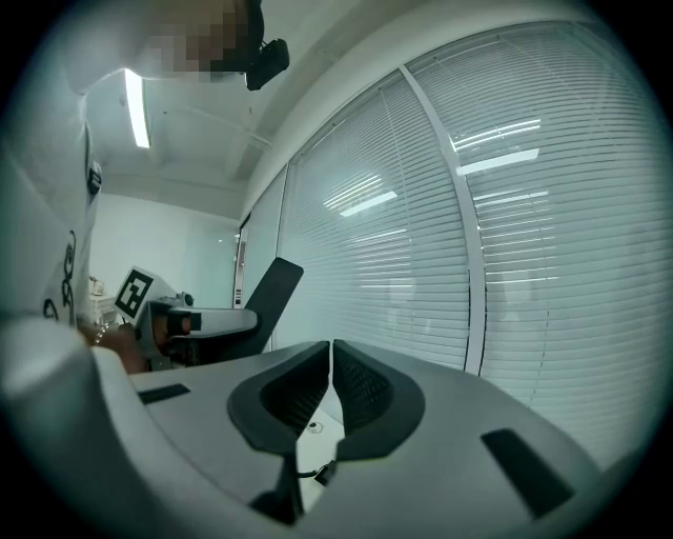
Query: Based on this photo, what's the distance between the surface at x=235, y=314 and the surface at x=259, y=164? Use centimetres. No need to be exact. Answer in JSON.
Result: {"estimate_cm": 290}
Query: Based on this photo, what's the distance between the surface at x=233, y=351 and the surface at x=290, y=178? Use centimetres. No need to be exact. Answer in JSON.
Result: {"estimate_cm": 130}
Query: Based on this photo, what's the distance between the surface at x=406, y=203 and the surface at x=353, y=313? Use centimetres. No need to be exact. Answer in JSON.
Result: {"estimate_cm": 41}
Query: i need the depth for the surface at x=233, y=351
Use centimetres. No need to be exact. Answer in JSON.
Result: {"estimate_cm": 14}
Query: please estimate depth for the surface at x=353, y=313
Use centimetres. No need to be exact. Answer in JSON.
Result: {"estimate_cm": 56}
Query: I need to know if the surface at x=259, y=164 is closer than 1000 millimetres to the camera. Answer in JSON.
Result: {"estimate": false}
